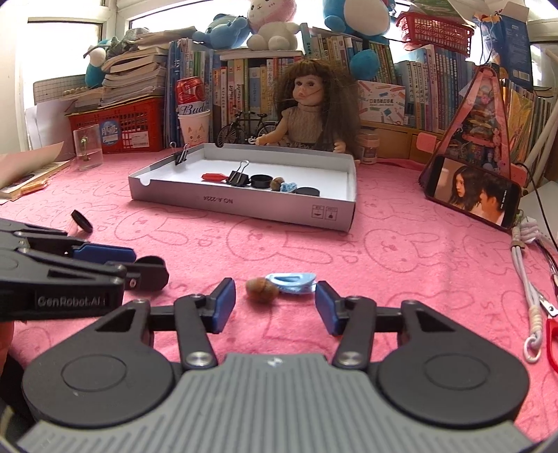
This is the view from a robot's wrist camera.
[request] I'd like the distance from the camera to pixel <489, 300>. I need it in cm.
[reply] Close to 16.9 cm.
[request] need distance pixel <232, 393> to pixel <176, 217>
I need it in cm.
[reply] 26.8 cm
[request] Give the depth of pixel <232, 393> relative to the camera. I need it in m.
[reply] 0.044 m from the camera.
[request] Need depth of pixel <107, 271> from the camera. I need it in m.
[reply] Its depth is about 0.114 m.
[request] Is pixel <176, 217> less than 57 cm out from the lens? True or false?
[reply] True
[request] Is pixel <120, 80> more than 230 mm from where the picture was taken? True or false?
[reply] True
